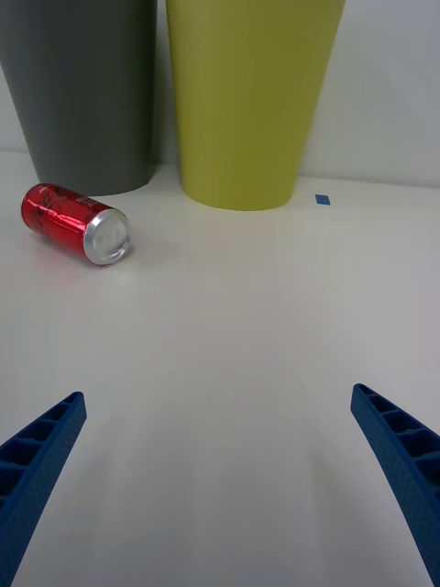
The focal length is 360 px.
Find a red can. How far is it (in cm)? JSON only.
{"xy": [98, 233], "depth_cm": 30.7}
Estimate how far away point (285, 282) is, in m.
0.331
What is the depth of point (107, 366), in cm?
23.6
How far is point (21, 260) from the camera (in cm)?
33.4
